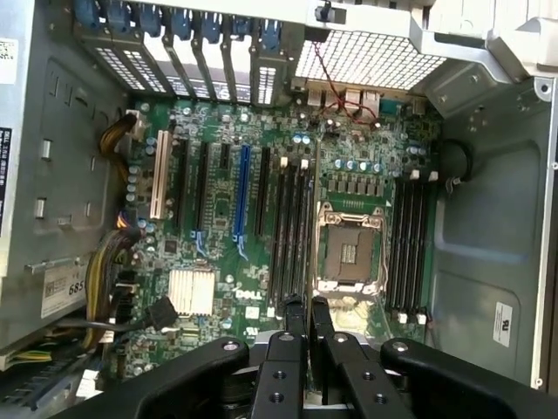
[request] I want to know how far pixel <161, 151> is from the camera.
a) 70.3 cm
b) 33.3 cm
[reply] b
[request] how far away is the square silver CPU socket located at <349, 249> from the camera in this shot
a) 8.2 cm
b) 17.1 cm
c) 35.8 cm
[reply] c
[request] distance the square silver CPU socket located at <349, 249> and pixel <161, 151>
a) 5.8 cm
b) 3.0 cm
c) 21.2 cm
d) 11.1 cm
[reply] c
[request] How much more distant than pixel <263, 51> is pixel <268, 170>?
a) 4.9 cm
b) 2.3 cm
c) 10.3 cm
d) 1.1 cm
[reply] c
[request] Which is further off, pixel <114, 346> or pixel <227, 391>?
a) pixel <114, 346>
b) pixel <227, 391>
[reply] a
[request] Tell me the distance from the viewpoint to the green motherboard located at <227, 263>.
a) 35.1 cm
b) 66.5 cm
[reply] a
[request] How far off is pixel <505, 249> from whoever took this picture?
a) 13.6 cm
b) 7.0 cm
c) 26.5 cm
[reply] c
